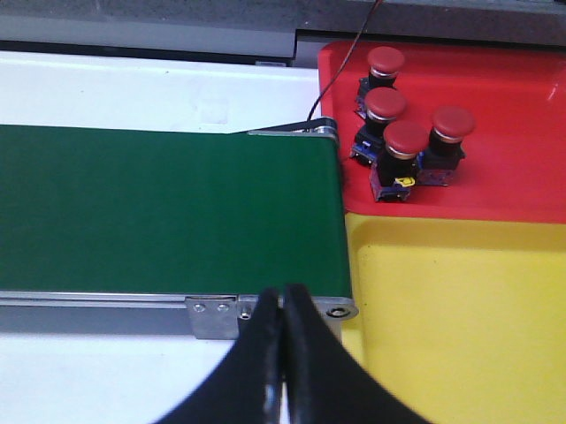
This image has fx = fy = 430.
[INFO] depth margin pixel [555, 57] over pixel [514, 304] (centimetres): 16
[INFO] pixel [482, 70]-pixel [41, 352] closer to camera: pixel [41, 352]
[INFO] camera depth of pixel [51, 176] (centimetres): 33
